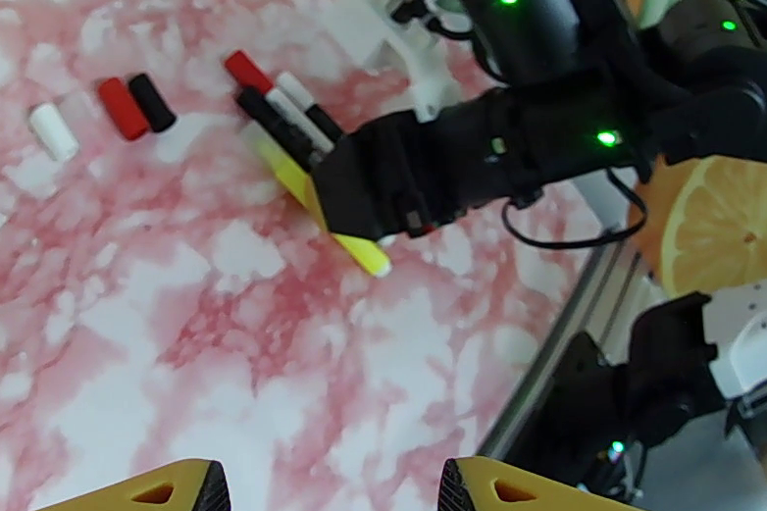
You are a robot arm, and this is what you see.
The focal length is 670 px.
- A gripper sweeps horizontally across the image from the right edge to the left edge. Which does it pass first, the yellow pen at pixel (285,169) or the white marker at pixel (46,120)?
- the yellow pen
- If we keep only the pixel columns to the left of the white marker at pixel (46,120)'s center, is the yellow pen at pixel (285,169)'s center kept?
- no
